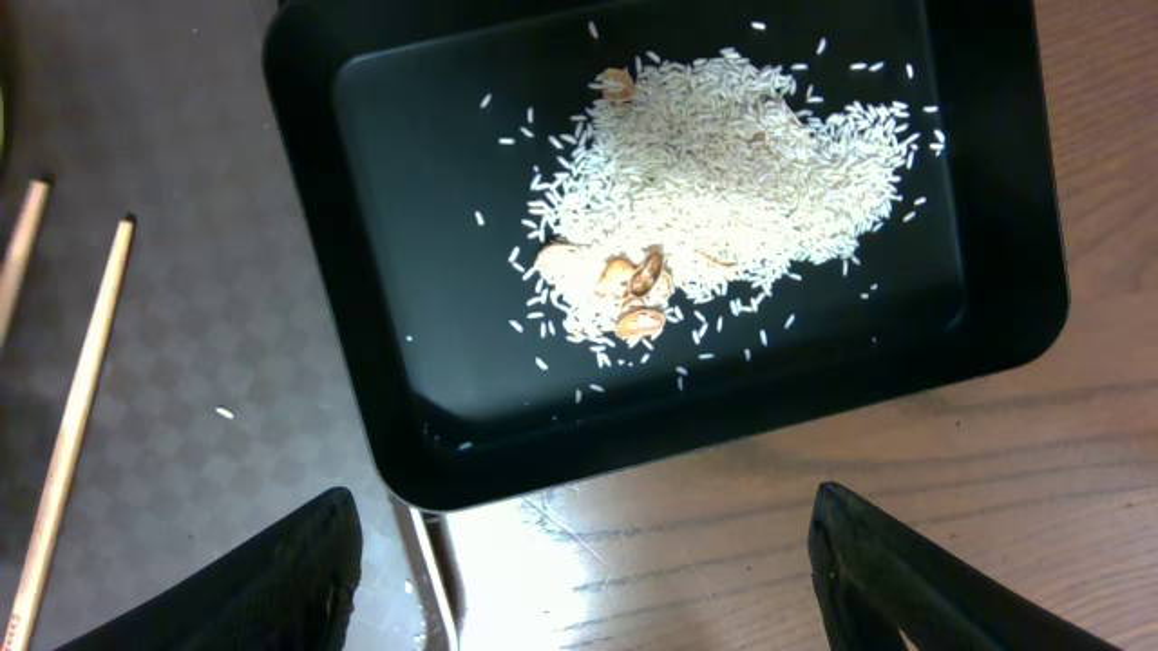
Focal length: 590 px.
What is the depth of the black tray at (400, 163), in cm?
22.4
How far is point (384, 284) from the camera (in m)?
0.24
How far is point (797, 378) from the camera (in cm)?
25.9
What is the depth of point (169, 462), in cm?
24.2
